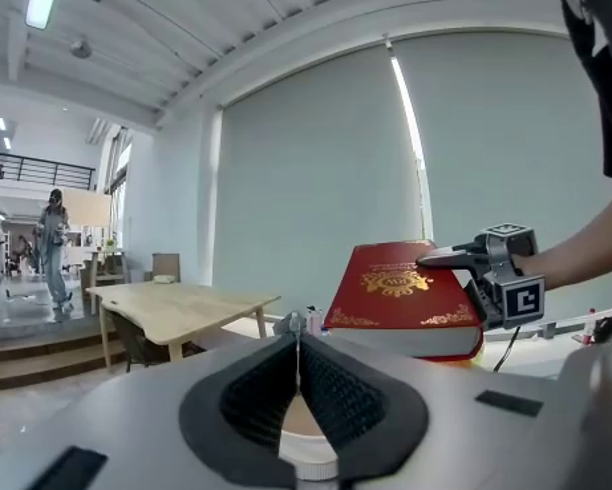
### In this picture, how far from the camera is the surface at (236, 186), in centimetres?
171.5 cm

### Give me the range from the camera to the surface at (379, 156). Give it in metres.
1.196 m

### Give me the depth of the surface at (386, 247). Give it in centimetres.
41.0 cm

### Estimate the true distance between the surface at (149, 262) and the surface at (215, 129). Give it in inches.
73.3 in

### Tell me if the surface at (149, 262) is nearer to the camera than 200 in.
yes

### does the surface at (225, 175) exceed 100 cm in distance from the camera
yes

